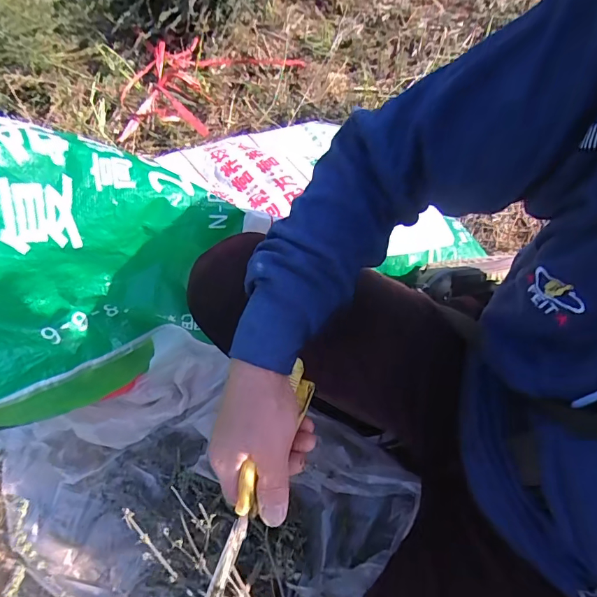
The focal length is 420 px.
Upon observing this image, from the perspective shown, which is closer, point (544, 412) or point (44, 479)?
point (544, 412)

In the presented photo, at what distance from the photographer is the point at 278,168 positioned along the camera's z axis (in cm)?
57.5

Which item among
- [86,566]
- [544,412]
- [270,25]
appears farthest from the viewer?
[270,25]

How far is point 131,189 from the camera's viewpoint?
40.2 cm

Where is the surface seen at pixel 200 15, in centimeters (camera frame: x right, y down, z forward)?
(-21.8, -63.2, 94.3)

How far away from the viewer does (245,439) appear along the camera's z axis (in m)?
0.291

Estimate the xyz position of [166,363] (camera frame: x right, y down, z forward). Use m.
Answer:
(-0.185, 0.090, 0.589)

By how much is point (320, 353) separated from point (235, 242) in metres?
0.138

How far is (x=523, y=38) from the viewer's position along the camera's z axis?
8.99 inches

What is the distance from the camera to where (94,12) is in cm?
92.5

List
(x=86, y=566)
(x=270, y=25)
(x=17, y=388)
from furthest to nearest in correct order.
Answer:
(x=270, y=25) → (x=86, y=566) → (x=17, y=388)

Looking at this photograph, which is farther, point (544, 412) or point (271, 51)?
point (271, 51)

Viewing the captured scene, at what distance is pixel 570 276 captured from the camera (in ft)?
0.789

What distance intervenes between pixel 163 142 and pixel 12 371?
0.665 metres

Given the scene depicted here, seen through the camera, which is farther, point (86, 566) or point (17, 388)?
point (86, 566)

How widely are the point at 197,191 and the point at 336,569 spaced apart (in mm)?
514

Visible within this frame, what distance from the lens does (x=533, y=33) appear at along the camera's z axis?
0.223 metres

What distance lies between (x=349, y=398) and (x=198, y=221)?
0.242 m

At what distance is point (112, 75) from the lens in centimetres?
96.0

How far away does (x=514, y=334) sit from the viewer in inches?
11.68

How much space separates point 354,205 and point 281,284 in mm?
83

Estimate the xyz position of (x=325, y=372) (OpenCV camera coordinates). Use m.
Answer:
(0.027, 0.075, 0.424)

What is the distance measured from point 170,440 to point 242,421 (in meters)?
0.472
